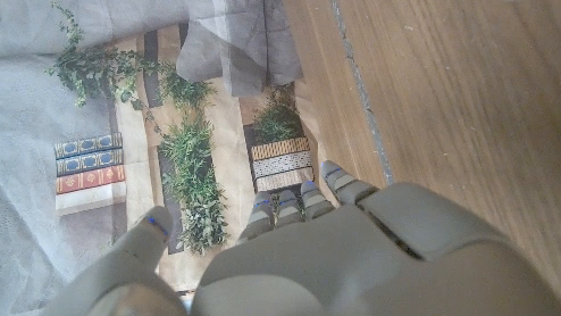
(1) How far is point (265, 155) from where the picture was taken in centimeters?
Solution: Approximately 51.8 centimeters.
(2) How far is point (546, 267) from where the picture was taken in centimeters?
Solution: Approximately 12.3 centimeters.
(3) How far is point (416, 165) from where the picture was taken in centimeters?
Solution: Approximately 21.0 centimeters.
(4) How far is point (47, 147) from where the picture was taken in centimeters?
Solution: Approximately 52.3 centimeters.
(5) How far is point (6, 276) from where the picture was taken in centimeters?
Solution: Approximately 47.7 centimeters.
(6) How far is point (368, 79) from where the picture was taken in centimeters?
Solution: Approximately 25.4 centimeters.
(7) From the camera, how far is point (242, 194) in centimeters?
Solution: Approximately 50.7 centimeters.
